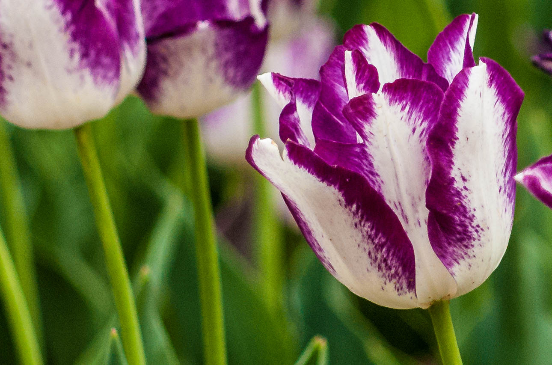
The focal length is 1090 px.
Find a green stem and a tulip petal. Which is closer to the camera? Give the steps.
Green stem: pixel (205, 248), depth ≈ 30.9 cm
Tulip petal: pixel (474, 172), depth ≈ 22.6 cm
Comparison: 22.6 < 30.9
Closer to the camera: tulip petal
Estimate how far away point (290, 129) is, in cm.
23.1
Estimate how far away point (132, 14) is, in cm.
27.2
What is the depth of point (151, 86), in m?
0.30
